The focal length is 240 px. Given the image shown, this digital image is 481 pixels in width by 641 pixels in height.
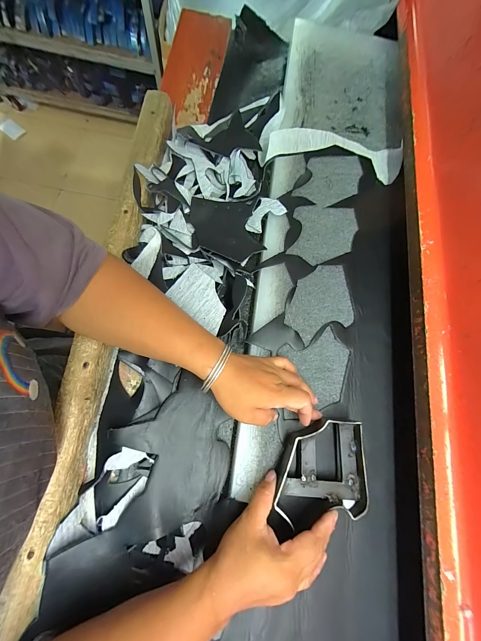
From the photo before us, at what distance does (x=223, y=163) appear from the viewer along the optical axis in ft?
1.417

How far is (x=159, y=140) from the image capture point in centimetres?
39.6

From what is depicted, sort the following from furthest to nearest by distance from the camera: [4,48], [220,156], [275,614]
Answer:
1. [4,48]
2. [220,156]
3. [275,614]

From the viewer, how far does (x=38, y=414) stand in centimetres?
21.1

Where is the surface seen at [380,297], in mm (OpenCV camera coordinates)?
(229, -37, 400)

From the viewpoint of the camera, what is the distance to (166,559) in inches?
12.19

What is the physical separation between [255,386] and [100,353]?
210 mm

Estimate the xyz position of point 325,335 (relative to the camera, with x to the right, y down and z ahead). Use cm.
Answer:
(12.8, 2.2, 37.0)

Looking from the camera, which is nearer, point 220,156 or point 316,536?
point 316,536

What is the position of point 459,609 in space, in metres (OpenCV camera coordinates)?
(0.214, 0.283, 0.239)

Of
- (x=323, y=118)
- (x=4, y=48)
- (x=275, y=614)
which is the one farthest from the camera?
(x=4, y=48)

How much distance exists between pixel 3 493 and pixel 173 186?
39.9cm

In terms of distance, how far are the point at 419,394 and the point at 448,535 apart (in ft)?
0.463

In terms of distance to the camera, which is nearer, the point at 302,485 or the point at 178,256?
the point at 302,485

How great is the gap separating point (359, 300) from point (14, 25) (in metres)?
1.779

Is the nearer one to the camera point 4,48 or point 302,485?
point 302,485

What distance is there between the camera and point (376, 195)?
1.413 feet

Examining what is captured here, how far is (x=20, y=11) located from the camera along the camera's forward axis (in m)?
0.992

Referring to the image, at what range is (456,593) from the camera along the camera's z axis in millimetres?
242

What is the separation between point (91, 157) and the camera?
1.433m

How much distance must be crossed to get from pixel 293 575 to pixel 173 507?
15.2 centimetres

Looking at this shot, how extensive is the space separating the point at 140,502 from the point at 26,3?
1.796m

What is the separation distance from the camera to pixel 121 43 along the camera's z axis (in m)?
1.074
